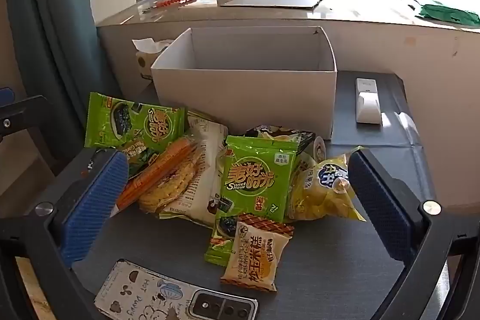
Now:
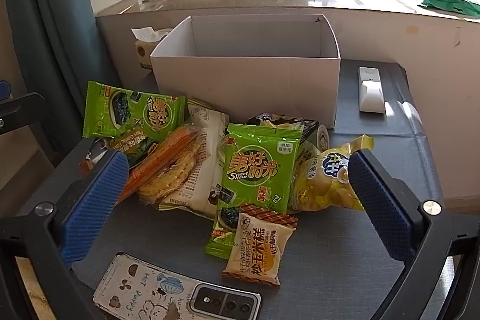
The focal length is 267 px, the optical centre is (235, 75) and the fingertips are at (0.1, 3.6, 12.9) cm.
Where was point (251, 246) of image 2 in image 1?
[249, 254]
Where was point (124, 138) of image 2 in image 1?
[126, 149]
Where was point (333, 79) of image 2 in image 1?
[330, 91]
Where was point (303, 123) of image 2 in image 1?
[300, 134]
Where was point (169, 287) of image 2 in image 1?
[169, 293]
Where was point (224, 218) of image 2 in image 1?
[223, 227]
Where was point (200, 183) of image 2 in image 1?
[199, 193]
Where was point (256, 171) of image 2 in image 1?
[253, 182]
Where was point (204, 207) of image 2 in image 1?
[203, 216]
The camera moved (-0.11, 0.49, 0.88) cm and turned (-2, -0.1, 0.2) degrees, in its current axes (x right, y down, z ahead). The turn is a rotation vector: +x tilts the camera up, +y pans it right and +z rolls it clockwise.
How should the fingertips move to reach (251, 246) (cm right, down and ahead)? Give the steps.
In image 1: (249, 254)
Lens distortion: too large to triangulate
Depth by eye ≈ 21.0 cm
Right of the camera ≈ 1.5 cm
Down from the camera ≈ 15.9 cm
Offset = (right, down, depth) − fingertips = (1.5, 15.9, 21.0) − (0.1, 3.6, 12.9) = (1.4, 12.3, 8.1) cm
Would the fingertips close on that exact spot? no
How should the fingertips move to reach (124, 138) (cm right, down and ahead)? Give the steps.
In image 1: (126, 149)
Lens distortion: too large to triangulate
Depth by eye ≈ 31.4 cm
Right of the camera ≈ -14.1 cm
Down from the camera ≈ 8.1 cm
Offset = (right, down, depth) − fingertips = (-14.1, 8.1, 31.4) − (0.1, 3.6, 12.9) = (-14.2, 4.5, 18.5) cm
Would the fingertips close on that exact spot? no
